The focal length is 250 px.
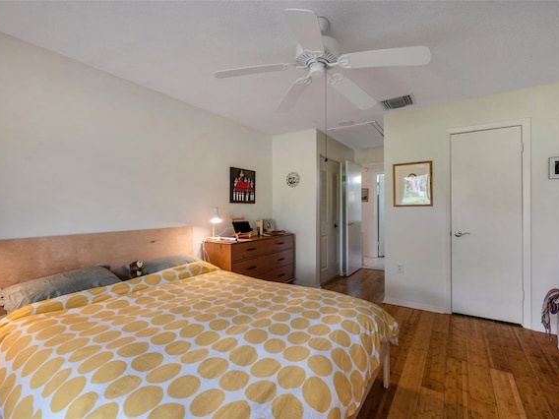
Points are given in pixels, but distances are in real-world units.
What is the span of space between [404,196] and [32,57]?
375 cm

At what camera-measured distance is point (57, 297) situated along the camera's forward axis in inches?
67.4

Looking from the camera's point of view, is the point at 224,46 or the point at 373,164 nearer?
the point at 224,46

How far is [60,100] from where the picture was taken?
2083 millimetres

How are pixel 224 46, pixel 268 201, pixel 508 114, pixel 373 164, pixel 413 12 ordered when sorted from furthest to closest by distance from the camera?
pixel 373 164, pixel 268 201, pixel 508 114, pixel 224 46, pixel 413 12

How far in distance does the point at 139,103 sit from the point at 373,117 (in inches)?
109

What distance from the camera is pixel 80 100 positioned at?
2.18 m

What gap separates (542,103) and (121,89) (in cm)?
409

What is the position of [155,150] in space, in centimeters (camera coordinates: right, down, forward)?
(-127, -60, 268)

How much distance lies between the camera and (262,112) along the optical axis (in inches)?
125

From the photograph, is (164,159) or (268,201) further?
(268,201)

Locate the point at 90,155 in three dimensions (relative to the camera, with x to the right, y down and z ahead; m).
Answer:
(-1.60, -0.45, 2.22)

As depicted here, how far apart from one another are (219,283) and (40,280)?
1.19 metres

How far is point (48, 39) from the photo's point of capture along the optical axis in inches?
74.8

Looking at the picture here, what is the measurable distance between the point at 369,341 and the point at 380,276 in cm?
338

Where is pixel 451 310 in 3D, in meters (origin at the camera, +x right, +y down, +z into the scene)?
(2.00, 1.17, 2.89)

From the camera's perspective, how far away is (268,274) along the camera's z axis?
3364 mm

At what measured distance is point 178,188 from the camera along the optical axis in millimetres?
2893

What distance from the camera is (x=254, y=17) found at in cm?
161

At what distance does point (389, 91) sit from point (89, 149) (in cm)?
287

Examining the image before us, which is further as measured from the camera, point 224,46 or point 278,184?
point 278,184

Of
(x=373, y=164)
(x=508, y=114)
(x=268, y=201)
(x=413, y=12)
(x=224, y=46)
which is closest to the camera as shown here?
(x=413, y=12)

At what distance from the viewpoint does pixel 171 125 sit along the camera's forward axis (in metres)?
2.82
